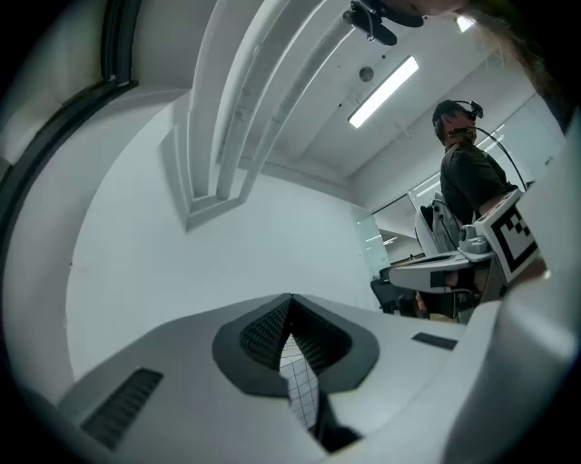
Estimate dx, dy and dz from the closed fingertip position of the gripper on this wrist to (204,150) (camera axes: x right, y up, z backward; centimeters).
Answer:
(-62.8, 62.0, -69.7)

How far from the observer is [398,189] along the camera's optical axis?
236.0 centimetres

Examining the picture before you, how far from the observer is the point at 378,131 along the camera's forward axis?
6.970ft

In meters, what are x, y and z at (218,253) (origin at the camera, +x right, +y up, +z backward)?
(-0.634, -0.209, -1.103)

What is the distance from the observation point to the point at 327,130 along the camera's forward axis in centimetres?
216.4

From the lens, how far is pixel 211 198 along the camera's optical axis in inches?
49.73

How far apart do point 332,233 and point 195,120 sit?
1.970m

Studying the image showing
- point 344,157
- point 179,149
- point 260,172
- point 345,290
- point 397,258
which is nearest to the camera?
point 179,149

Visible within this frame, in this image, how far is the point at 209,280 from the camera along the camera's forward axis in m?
0.978

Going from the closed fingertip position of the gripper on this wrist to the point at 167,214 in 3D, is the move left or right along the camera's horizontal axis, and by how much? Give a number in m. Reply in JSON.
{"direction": "left", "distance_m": 0.647}

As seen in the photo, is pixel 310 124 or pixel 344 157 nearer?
pixel 310 124

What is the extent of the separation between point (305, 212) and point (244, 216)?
2.767 ft

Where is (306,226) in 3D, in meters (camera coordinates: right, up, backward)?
(0.200, 0.044, -1.763)

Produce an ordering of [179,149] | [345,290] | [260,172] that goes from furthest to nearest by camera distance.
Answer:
[260,172]
[345,290]
[179,149]

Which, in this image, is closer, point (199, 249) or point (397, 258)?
point (199, 249)

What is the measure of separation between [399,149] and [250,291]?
3.700m

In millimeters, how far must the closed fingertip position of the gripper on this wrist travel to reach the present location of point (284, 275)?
1294

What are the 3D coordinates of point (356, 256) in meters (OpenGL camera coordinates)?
(1.054, -0.445, -2.062)

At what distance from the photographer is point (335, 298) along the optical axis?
5.011ft

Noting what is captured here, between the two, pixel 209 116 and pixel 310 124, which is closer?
pixel 209 116

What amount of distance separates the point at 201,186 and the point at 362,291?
2.449 metres

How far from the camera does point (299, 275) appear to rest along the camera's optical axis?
1.418 meters

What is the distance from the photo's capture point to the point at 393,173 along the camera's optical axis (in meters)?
2.412

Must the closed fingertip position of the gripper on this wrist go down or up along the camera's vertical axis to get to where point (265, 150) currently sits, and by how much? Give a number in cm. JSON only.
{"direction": "up", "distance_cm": 62.6}

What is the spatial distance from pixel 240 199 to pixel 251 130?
1.440 metres

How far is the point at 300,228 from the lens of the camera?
66.60 inches

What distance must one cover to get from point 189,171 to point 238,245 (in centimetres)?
74.6
